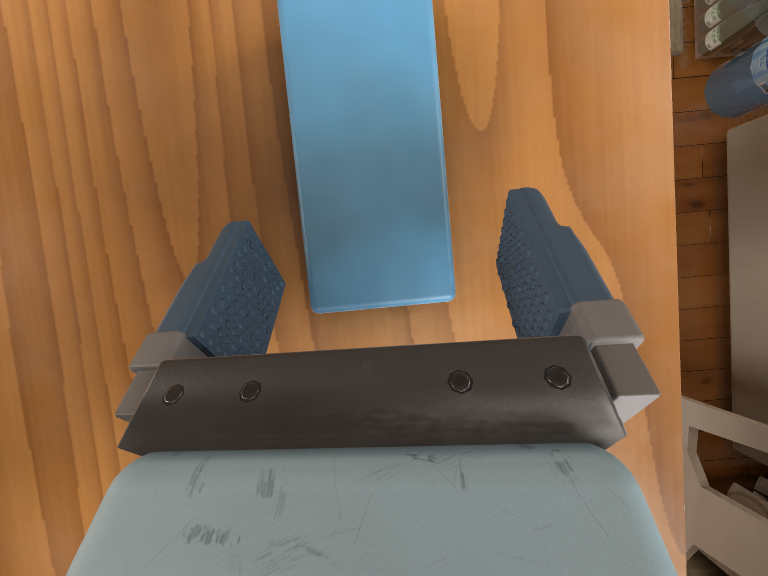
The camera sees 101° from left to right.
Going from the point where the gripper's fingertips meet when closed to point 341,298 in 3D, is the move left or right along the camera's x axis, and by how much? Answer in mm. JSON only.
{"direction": "left", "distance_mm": 18}

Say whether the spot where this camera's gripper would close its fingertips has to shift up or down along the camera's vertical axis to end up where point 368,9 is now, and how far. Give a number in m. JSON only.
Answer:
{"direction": "up", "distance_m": 0.105}

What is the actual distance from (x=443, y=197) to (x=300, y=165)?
0.067m

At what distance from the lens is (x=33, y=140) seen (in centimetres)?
17.4

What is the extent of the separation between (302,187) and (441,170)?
64 millimetres

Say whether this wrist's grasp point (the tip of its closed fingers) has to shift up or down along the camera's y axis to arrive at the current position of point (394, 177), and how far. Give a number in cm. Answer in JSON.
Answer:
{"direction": "up", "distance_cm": 3.2}

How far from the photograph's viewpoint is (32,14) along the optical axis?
0.558ft

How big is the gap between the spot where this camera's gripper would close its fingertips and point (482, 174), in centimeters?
8.4

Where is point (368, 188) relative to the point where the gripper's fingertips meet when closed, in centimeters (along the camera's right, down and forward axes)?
(-0.6, -2.7, 1.6)

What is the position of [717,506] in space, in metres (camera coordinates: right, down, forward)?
(0.469, 0.307, 0.449)

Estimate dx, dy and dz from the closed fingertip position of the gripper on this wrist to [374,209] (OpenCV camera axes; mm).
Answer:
(-3, -18, 17)

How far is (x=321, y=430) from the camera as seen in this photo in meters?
0.060

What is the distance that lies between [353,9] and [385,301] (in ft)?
0.428

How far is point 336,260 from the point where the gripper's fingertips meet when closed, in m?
0.028

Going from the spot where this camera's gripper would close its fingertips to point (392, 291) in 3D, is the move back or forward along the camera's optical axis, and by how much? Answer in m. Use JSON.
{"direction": "forward", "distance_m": 0.019}

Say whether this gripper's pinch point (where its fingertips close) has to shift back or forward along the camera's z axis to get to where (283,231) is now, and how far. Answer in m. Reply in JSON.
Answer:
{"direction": "forward", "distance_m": 0.047}

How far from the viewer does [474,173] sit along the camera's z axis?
175 mm

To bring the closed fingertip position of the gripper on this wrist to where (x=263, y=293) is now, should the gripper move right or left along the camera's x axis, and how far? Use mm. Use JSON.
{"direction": "left", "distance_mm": 47}

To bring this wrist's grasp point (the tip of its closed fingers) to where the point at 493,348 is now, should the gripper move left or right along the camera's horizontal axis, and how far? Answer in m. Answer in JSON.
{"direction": "right", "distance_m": 0.024}

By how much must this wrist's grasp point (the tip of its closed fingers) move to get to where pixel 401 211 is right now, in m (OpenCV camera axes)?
(0.010, -0.017, 0.017)
